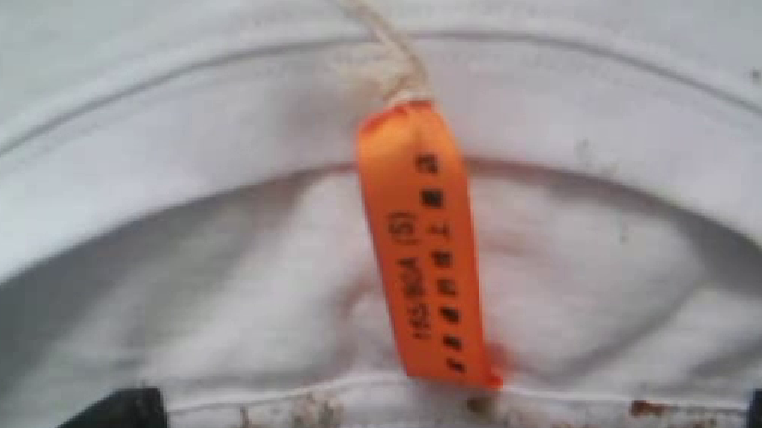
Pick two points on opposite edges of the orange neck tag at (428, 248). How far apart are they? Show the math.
True span ~ 1.4 cm
Edge pixels: (376, 258), (476, 240)
Span in pixels = sqrt((476 - 376)**2 + (258 - 240)**2) = 102 px
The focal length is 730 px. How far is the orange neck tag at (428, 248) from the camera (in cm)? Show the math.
Distance from the camera = focal length * true span / span in pixels = 730 * 1.4 / 102 = 10.0 cm
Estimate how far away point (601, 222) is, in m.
0.11
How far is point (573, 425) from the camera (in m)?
0.12
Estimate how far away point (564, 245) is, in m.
0.12
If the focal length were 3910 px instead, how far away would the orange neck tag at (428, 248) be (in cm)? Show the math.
Distance from the camera = focal length * true span / span in pixels = 3910 * 1.4 / 102 = 53.7 cm
